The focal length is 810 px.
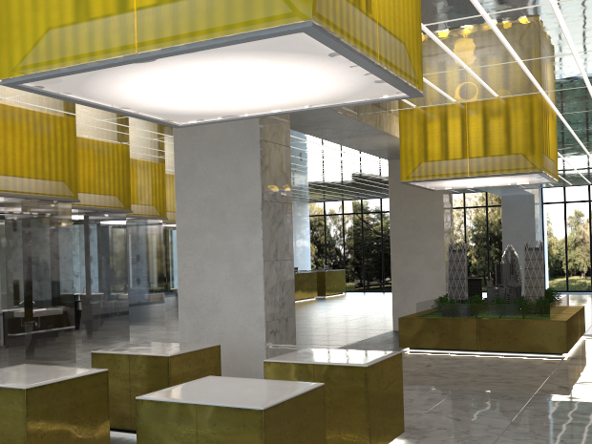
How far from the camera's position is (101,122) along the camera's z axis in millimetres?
20015

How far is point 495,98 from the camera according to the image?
20236 millimetres

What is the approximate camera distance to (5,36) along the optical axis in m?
7.34

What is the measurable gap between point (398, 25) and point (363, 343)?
15.5 metres

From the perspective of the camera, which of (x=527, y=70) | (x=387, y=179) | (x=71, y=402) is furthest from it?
(x=387, y=179)

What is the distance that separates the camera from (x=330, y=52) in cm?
720

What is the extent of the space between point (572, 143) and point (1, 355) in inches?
787

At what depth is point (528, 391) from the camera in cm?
1522

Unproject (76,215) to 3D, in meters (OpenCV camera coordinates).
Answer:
(-7.04, -0.25, 25.80)

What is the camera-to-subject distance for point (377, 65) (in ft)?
25.8

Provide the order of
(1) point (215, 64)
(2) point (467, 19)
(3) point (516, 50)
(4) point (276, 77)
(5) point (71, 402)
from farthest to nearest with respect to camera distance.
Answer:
(3) point (516, 50) → (2) point (467, 19) → (5) point (71, 402) → (4) point (276, 77) → (1) point (215, 64)

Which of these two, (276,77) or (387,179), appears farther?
(387,179)

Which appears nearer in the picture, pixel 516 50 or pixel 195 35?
pixel 195 35

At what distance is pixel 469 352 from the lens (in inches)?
822

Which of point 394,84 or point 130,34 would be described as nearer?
point 130,34

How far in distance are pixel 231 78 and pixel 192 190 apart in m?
6.31

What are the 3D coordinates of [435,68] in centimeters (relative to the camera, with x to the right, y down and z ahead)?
(253, -288, 1648)

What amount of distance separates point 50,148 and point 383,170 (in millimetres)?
19947

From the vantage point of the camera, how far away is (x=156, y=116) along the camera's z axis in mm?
9747

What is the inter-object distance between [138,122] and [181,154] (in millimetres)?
6619

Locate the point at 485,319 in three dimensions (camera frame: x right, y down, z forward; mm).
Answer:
(4288, 2303, 20492)

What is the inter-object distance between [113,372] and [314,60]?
5636mm

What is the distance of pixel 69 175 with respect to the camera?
61.5 ft
